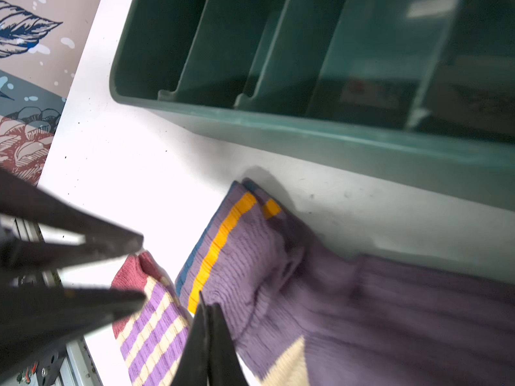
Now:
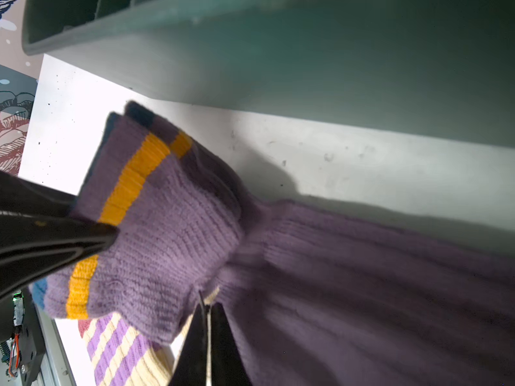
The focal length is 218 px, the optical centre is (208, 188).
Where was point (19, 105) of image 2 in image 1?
[43, 120]
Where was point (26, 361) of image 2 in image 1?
[46, 365]
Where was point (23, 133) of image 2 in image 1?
[44, 145]
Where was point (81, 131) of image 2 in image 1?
[115, 151]
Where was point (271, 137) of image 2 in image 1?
[302, 175]
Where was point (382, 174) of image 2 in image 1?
[386, 210]
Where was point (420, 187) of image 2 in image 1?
[412, 220]
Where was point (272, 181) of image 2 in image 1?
[302, 209]
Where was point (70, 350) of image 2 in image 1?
[96, 352]
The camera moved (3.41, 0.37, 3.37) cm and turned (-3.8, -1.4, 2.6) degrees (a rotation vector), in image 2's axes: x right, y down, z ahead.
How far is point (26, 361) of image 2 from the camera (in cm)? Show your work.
Same point in image 1: (46, 365)
Lens distortion: small, but non-square pixels can throw off triangulation
Depth by eye ~ 29.6 cm
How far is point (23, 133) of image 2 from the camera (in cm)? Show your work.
Same point in image 1: (44, 145)
Lens distortion: small
With the camera's turn undone = (44, 145) rotated by (3.8, 1.4, -2.6) degrees = (48, 138)
Disparity in x = 48 - 23 = 25 px
Pixels from centre = 48 - 208 = -160 px
Depth = (focal length * move right - pixels from centre * move ahead) / disparity = (218 * 3.41 - (-160) * 3.37) / 25 = (743.38 - (-539.2)) / 25 = 1282.58 / 25 = 51.3 cm
